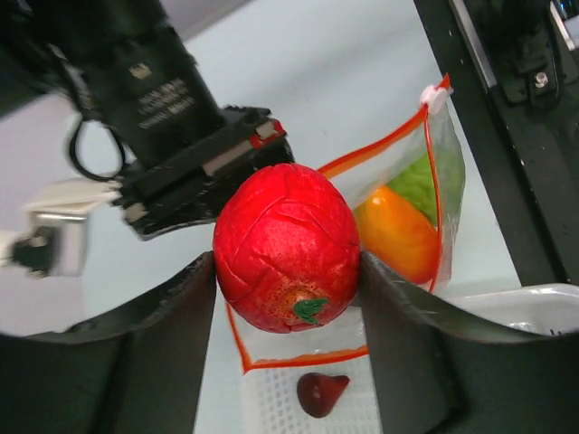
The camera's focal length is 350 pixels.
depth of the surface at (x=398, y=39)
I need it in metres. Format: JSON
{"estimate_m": 0.468}
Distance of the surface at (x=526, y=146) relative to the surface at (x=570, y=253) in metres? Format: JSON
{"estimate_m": 0.124}
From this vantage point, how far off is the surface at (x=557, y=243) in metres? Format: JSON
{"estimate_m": 0.365}
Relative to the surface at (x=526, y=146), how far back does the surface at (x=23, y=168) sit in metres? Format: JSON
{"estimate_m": 0.266}
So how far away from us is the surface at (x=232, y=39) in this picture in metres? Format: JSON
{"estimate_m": 0.584}
